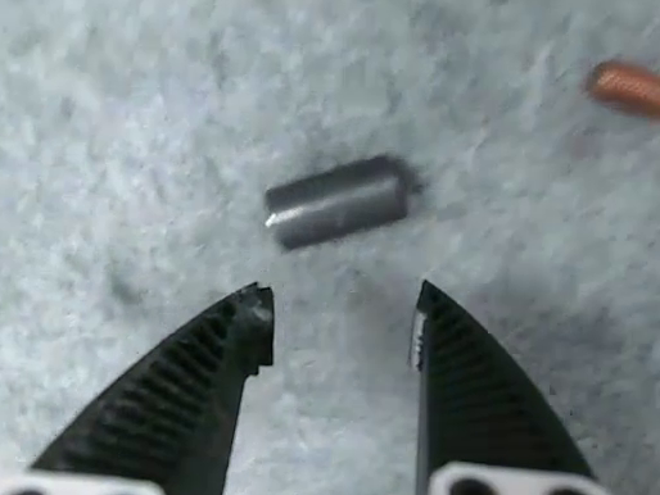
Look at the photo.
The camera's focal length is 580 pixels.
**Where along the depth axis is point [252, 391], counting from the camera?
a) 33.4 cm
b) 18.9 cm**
b)

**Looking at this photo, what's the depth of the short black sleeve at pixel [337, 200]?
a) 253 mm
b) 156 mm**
b)

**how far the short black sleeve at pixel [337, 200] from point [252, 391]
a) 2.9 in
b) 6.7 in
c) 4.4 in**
a)

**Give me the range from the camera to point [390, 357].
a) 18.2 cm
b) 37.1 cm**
a)

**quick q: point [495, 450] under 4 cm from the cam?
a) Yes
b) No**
b)

